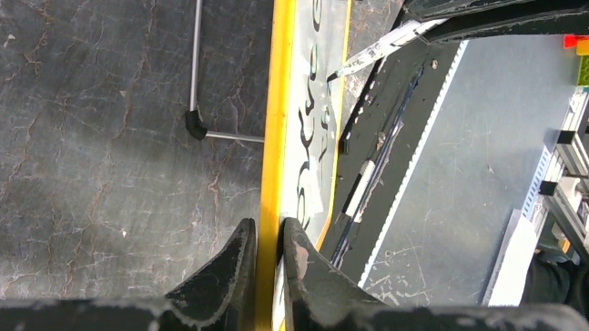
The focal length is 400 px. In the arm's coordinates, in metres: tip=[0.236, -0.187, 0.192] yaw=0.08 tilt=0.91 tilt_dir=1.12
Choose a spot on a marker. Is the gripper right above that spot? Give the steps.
Marker: pixel (413, 28)
Going straight down, the gripper lands at: (137, 175)
Offset right in the image ~ 0.099 m
Offset up in the image ~ 0.087 m
Image right, in the arm's axes = (cos(yaw), sin(yaw)) = (cos(0.08), sin(0.08)) = (0.997, 0.080)
Image up, in the arm's axes = (-sin(yaw), cos(yaw)) = (-0.080, 0.997)
Move = offset right * image right + offset up * image up = 0.099 * (0.997, 0.080) + 0.087 * (-0.080, 0.997) = (0.092, 0.095) m
New position = tip + move = (0.236, -0.187) + (0.092, 0.095) = (0.328, -0.092) m
Length of the move = sqrt(0.092**2 + 0.095**2) = 0.132 m
Lined up (within 0.02 m)? 0.132 >= 0.02, so no
